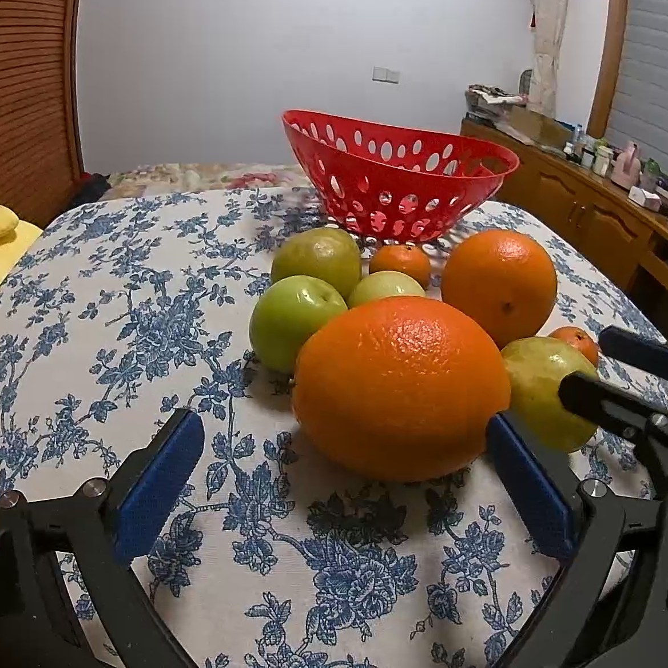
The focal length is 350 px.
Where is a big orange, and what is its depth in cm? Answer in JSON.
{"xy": [399, 388], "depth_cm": 11.1}
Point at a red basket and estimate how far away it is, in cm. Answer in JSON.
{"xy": [383, 181], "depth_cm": 25.0}
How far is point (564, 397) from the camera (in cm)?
12.7
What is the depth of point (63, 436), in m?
0.134
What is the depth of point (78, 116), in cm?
139.9
